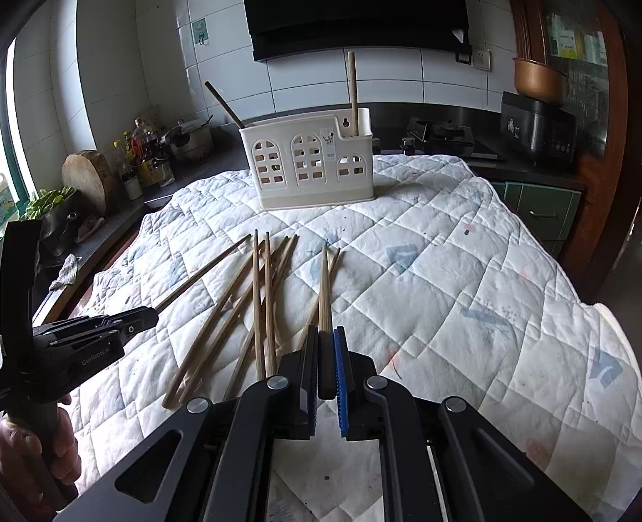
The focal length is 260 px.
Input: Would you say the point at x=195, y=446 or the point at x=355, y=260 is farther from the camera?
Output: point at x=355, y=260
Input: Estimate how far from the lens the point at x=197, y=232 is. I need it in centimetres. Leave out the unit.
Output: 39.9
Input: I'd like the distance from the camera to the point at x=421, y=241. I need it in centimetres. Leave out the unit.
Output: 30.2
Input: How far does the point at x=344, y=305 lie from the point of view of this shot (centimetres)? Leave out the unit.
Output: 24.2
